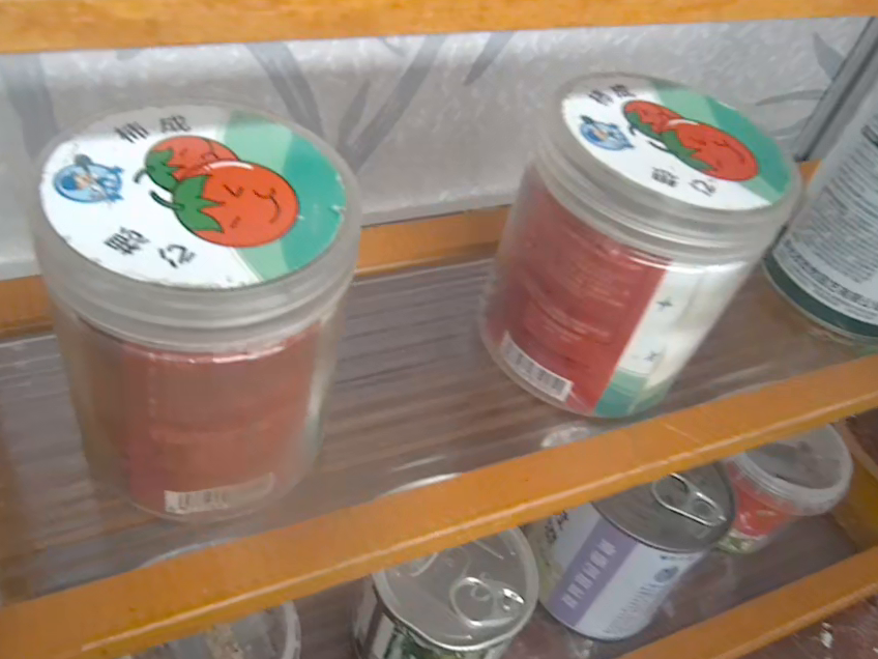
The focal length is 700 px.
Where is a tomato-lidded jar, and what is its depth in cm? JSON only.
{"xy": [660, 189], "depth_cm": 20.7}
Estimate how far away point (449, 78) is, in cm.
56.8
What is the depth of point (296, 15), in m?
0.128
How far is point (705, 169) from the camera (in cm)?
21.9
